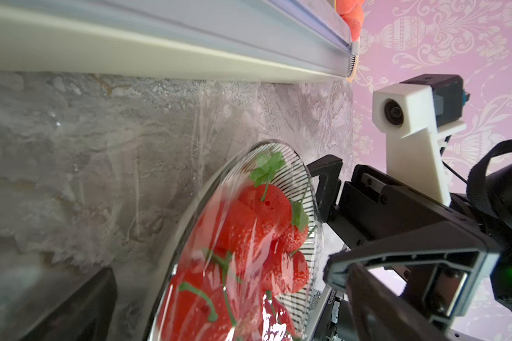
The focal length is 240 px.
Q1. Is the plastic wrap located at (236,293) left or right of the gripper, and by how much? I need it in meters. Tell me briefly.
A1. Should be 0.002 meters to the right.

Q2. Looking down the gripper's axis, how far ahead of the tips is the plastic wrap located at (236,293)? I need it in meters. Tell me briefly.
A2. The plastic wrap located at (236,293) is 0.012 meters ahead.

